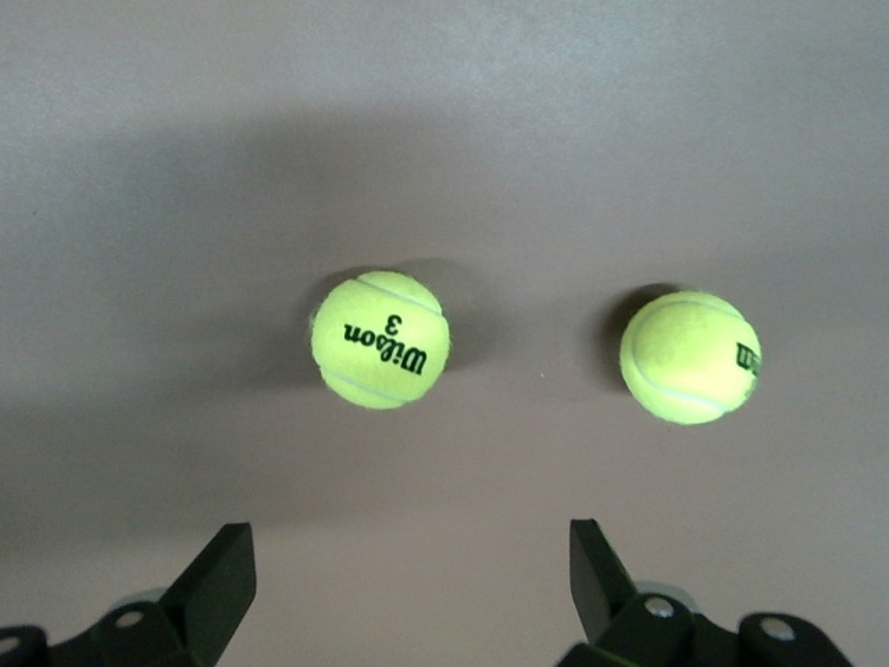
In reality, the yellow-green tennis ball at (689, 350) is 2.5 inches wide.
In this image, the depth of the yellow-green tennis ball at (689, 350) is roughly 10.0 inches.
